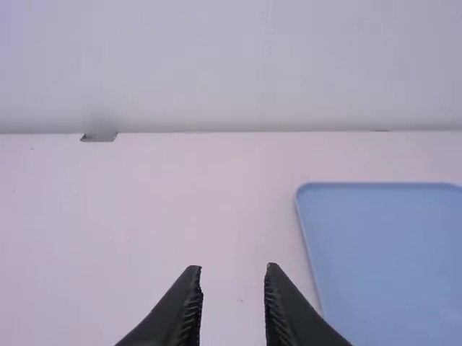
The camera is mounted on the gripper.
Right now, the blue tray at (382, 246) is 33.0 cm from the gripper tips.
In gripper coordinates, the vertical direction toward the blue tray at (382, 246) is down.
